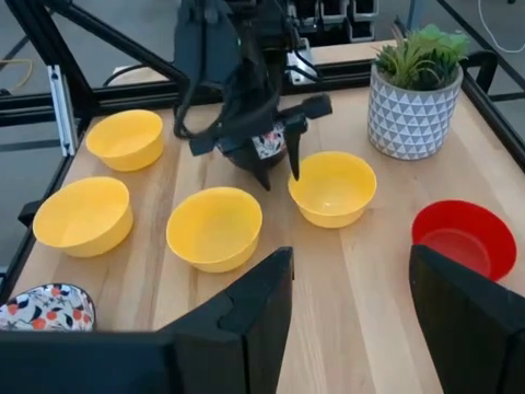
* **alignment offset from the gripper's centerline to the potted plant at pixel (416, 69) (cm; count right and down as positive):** (12.6, -5.2)
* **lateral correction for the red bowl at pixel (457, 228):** right
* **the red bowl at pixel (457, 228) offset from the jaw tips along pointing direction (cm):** 32.7
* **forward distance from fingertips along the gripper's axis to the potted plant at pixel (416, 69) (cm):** 41.4
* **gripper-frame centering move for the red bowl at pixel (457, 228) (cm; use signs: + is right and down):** (17.7, 14.4)
